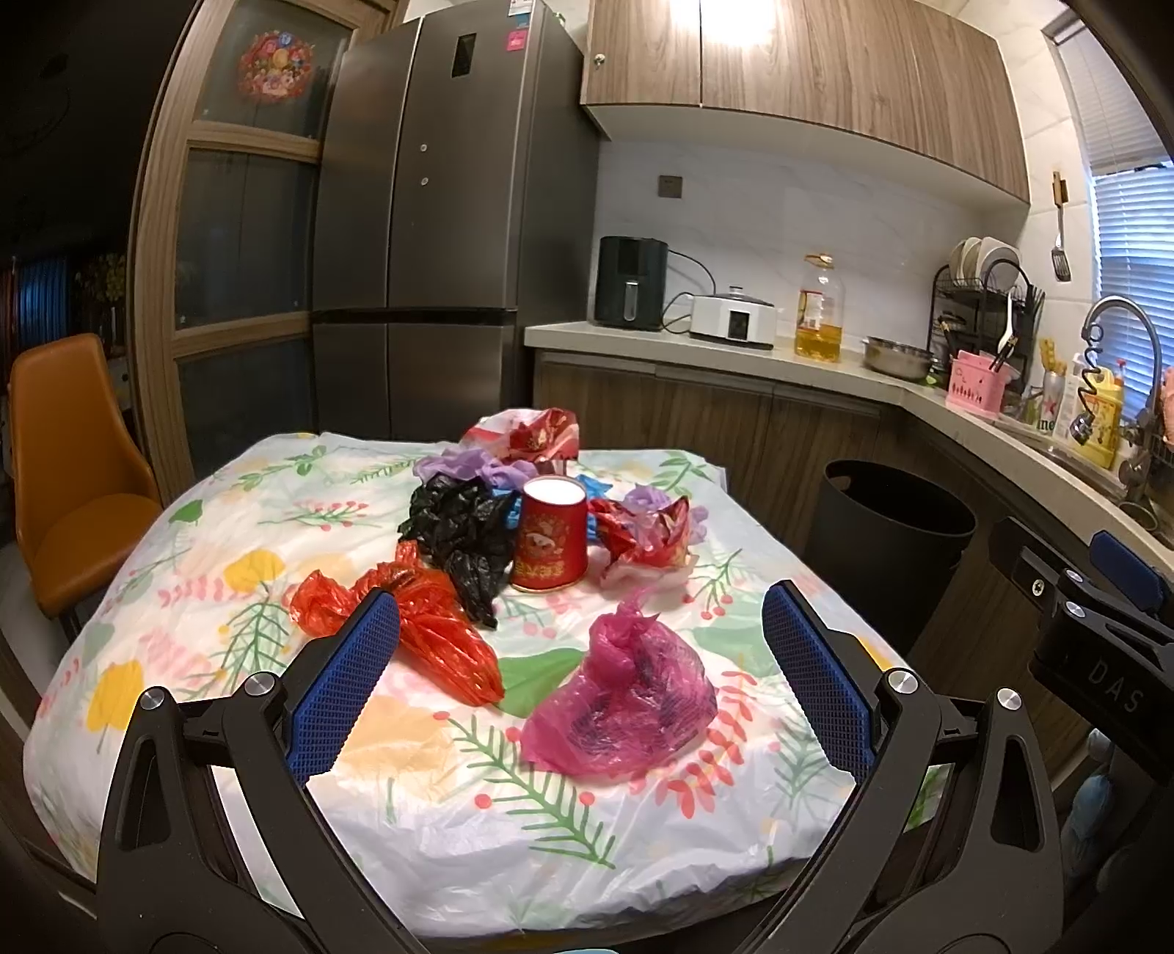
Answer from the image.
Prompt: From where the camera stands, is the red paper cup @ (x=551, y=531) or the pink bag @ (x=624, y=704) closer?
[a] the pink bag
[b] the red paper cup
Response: [a]

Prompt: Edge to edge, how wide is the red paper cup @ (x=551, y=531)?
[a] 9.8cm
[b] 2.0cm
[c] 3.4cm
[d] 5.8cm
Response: [d]

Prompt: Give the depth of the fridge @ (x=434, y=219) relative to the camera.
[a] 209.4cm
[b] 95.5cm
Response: [b]

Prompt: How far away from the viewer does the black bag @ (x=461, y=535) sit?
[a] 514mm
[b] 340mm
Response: [b]

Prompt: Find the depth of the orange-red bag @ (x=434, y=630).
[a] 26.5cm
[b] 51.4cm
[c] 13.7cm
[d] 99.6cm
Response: [a]

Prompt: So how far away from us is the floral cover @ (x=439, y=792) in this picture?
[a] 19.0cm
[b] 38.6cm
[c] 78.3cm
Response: [a]

